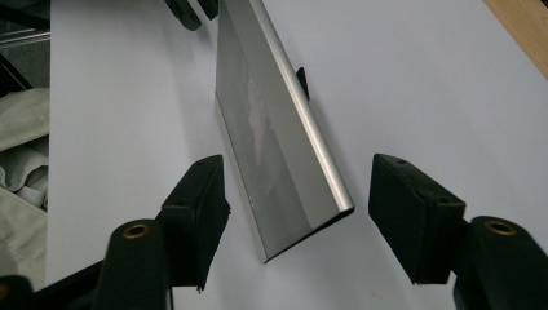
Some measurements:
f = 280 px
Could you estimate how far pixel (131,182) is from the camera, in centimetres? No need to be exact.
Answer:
The camera is 26 cm from pixel (131,182).
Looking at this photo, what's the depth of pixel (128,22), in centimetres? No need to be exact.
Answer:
Somewhere near 33 cm.
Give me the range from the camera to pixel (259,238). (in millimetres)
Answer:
The camera is 236 mm from pixel (259,238).
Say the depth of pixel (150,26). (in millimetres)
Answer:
The depth is 328 mm.
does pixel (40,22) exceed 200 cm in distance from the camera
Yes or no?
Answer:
No
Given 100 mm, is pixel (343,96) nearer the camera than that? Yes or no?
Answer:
No
